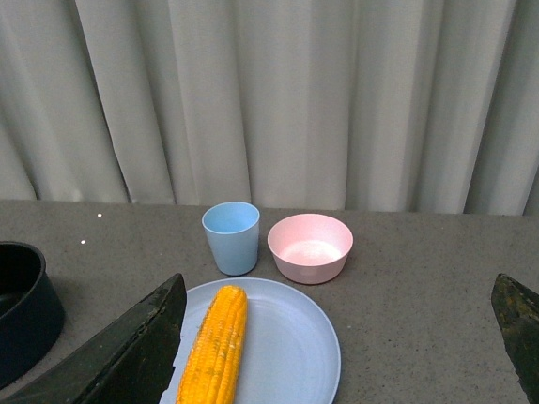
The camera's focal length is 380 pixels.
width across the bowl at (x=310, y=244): 11.4 cm
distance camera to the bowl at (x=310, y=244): 58.0 cm
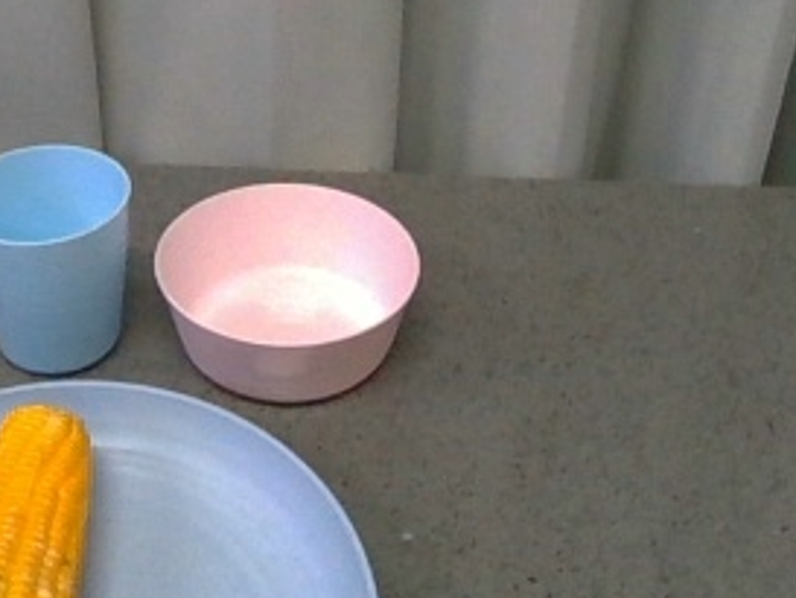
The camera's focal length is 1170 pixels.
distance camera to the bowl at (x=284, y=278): 58.0 cm
